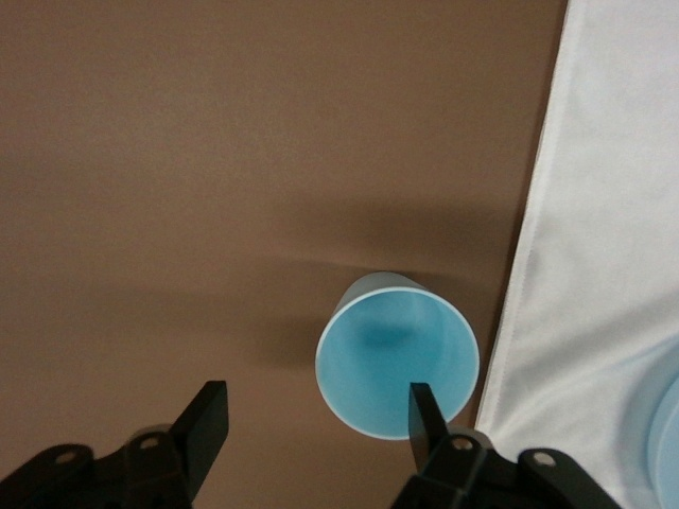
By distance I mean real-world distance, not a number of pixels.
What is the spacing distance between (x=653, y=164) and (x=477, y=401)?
0.19 meters

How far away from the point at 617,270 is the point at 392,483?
21.4 centimetres

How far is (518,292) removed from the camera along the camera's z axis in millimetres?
271

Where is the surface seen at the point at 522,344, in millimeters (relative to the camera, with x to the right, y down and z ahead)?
(121, 57, 277)

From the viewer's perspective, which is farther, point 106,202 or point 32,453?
point 32,453

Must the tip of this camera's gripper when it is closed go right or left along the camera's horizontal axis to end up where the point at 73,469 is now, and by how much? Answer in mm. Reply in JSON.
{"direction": "left", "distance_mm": 55}

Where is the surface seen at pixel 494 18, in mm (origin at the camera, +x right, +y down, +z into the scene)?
(91, -144, 243)

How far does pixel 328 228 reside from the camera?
26.5cm

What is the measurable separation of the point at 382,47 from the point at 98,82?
175 mm

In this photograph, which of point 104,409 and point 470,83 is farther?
point 104,409

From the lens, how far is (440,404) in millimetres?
207

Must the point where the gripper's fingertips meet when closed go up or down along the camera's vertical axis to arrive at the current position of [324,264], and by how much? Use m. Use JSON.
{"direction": "up", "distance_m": 0.059}

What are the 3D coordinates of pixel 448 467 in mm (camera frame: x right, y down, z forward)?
(26, 51, 100)

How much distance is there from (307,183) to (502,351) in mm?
172

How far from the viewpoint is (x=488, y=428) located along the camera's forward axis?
0.29 m

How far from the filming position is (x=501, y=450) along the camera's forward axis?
0.29 metres

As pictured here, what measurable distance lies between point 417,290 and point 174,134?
0.18m

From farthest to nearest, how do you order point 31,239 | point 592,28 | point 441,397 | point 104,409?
point 104,409, point 31,239, point 592,28, point 441,397

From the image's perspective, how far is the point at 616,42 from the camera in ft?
0.80

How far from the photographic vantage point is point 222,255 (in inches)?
10.54

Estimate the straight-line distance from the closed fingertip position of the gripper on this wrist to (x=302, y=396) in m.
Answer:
0.13

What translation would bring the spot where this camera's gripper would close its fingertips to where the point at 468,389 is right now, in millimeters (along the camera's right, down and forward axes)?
(70, 0, 31)

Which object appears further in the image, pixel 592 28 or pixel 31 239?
pixel 31 239

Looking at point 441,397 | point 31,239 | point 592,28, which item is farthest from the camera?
point 31,239

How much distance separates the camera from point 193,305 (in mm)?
274

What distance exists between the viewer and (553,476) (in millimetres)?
96

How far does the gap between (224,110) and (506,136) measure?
17.5cm
